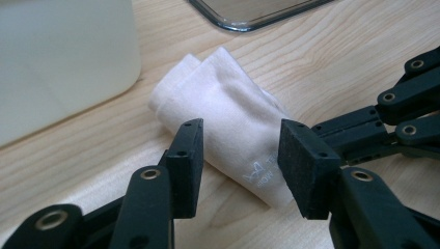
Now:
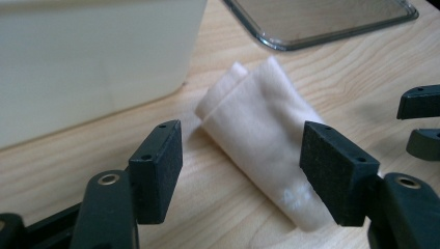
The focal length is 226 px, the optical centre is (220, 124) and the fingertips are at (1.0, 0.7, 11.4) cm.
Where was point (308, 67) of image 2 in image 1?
[273, 43]
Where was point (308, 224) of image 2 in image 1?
[272, 201]
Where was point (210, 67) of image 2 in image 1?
[168, 60]
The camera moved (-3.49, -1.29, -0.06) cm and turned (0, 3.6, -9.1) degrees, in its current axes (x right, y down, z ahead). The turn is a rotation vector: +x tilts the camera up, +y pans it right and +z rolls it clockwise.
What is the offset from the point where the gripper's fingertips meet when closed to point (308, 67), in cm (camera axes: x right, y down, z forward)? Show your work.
Match in image 1: (273, 43)
Lens distortion: small
Without the rotation = (273, 43) rotated by (0, -3.6, 9.1) degrees = (270, 52)
Shift in x = 270 - 308 = -38 px
Pixels from centre = 270 - 220 = 50 px
Depth = (focal length × move right - pixels from centre × move ahead) / shift = (226 × (-3.49) - 50 × (-0.06)) / (-38) = (-788.74 - (-3)) / (-38) = -785.74 / (-38) = 20.7 cm
Right of the camera = (x - centre x) × depth / focal length = (308 - 220) × 20.7 / 226 = 8.1 cm
Down from the camera = (y - centre y) × depth / focal length = (67 - 124) × 20.7 / 226 = -5.2 cm
From the fingertips = (right, down, depth) - fingertips = (8.1, -5.2, 20.7) - (1.0, 0.7, 11.4) = (7.1, -5.9, 9.3) cm
Between the fingers? no
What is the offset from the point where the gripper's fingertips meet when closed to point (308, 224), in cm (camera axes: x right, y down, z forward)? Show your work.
Match in image 1: (272, 201)
Lens distortion: small
Without the rotation = (272, 201) rotated by (0, -3.6, 9.1) degrees = (245, 206)
Shift in x = 245 - 308 = -63 px
Pixels from centre = 245 - 220 = 25 px
Depth = (focal length × move right - pixels from centre × move ahead) / shift = (226 × (-3.49) - 25 × (-0.06)) / (-63) = (-788.74 - (-1.5)) / (-63) = -787.24 / (-63) = 12.5 cm
Right of the camera = (x - centre x) × depth / focal length = (308 - 220) × 12.5 / 226 = 4.9 cm
Down from the camera = (y - centre y) × depth / focal length = (224 - 124) × 12.5 / 226 = 5.5 cm
From the fingertips = (right, down, depth) - fingertips = (4.9, 5.5, 12.5) - (1.0, 0.7, 11.4) = (3.9, 4.8, 1.1) cm
Between the fingers? no
